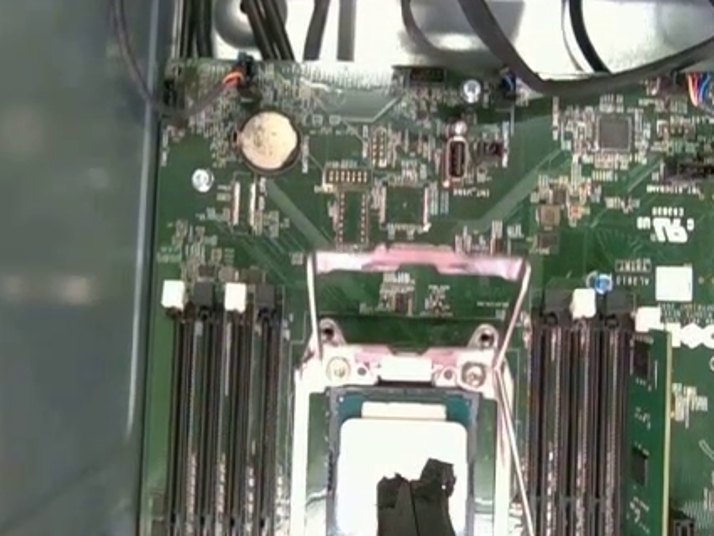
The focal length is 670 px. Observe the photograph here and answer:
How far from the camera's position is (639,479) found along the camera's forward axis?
21.9cm

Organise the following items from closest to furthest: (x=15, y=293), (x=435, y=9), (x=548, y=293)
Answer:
(x=15, y=293) < (x=548, y=293) < (x=435, y=9)

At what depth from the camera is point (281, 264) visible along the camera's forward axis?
0.781 ft

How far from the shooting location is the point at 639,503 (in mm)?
219

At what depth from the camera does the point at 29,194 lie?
6.18 inches

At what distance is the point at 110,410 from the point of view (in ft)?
0.702

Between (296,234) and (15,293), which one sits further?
(296,234)

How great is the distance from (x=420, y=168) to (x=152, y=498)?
5.88 inches

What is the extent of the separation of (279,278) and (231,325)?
0.077ft

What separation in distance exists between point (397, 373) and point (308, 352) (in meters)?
0.032

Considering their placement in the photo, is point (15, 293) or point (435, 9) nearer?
point (15, 293)

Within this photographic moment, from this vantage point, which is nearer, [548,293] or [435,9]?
[548,293]

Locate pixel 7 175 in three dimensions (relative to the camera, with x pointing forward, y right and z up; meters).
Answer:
(0.148, -0.077, 0.021)

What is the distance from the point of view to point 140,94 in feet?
0.738

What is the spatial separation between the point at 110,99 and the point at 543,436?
0.181 meters

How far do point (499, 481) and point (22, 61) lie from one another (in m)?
0.195

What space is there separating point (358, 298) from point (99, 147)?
0.323 feet

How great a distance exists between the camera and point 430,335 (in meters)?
0.237

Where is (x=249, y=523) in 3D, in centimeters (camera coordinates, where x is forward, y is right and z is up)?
(23.7, -3.7, -8.9)

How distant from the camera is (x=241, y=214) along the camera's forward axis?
238 millimetres

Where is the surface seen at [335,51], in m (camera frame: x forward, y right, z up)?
(0.252, -0.008, 0.084)

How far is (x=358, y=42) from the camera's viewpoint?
252 millimetres

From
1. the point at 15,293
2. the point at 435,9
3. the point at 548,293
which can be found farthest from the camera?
the point at 435,9
